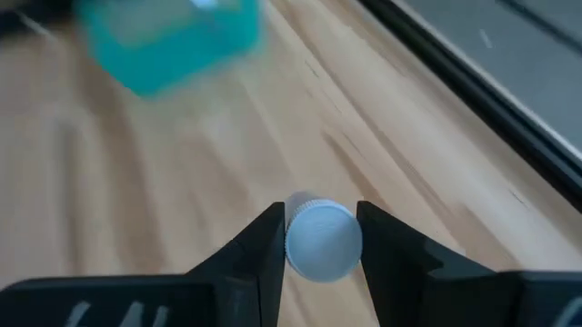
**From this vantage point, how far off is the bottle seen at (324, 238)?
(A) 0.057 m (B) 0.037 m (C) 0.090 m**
(C)

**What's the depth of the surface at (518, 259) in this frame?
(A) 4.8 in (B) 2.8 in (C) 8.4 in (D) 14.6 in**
(C)

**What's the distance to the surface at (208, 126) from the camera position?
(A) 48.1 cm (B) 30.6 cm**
(B)

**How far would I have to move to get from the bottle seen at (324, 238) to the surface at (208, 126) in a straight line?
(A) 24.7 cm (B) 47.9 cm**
(A)

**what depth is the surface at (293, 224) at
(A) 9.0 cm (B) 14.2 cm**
(A)

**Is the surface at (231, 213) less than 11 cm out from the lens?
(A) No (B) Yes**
(A)

